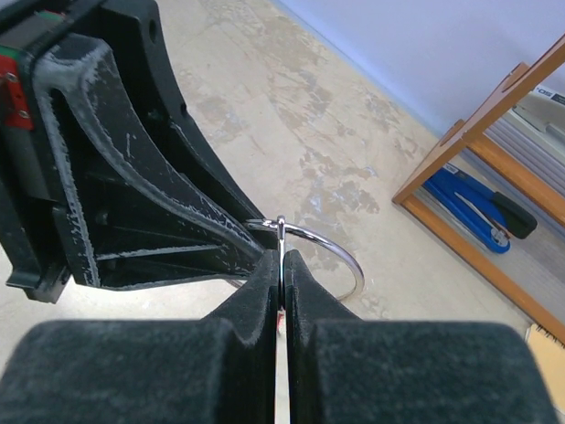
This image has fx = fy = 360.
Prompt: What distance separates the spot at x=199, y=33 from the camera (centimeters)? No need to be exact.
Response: It's about 55 cm away.

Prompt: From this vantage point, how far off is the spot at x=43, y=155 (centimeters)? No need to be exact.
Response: Maybe 10 cm.

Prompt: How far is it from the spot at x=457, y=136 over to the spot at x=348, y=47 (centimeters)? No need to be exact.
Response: About 30 cm.

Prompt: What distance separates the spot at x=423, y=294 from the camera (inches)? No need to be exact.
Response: Estimated at 18 in.

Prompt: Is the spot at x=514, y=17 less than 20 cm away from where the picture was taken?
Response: No

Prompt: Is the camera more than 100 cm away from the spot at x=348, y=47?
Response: No

